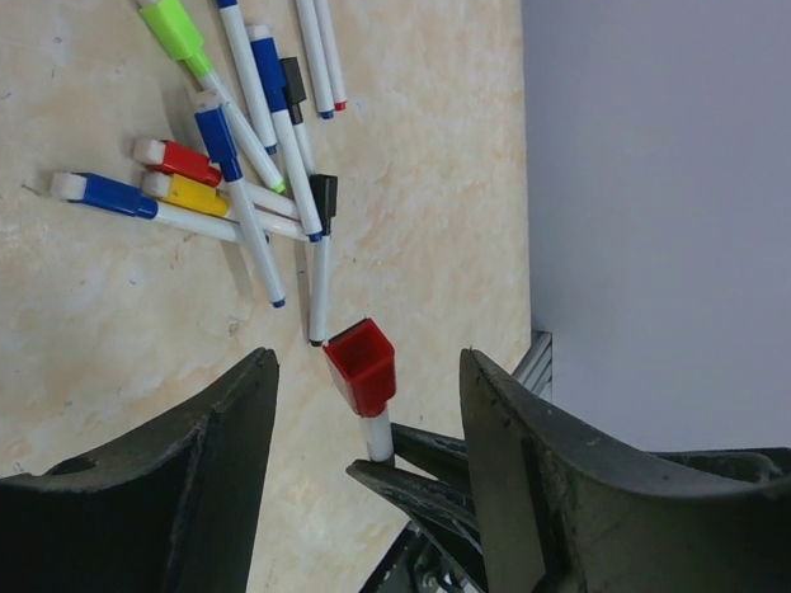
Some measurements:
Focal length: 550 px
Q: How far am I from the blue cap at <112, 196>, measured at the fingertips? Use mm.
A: 128 mm.
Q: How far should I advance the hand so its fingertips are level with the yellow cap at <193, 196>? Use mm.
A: 106 mm.
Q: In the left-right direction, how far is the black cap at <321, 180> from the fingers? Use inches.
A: Left 1.0 in.
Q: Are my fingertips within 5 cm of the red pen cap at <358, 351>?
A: Yes.
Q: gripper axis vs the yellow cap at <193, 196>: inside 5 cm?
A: No.
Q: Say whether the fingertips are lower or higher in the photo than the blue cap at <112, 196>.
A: Lower.
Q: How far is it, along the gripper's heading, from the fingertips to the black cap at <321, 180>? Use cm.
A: 16.0 cm.
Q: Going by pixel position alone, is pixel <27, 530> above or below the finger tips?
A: Below.
